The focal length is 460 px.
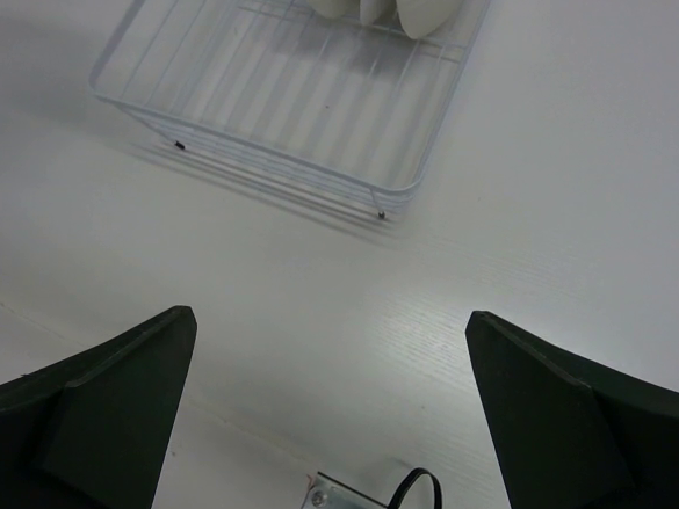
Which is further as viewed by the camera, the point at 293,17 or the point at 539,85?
the point at 293,17

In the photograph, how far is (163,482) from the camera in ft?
1.282

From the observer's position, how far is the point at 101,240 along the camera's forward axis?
471 mm

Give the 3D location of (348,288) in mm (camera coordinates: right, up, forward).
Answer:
(9, -31, 425)

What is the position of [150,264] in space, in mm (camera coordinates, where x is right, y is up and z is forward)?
(-190, -10, 455)

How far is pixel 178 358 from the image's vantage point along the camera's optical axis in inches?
5.30

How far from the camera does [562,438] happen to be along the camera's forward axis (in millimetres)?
89

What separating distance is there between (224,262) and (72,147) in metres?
0.238

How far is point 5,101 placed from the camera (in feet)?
1.776

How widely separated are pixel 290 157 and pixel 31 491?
351 millimetres

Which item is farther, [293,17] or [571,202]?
[293,17]

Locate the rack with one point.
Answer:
[260, 144]

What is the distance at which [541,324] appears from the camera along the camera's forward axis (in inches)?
15.58

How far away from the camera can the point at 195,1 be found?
547 millimetres

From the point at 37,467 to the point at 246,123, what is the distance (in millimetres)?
458

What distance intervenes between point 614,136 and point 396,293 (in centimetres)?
26.0

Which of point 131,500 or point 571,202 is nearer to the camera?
point 131,500

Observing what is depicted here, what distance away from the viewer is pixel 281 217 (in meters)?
0.454
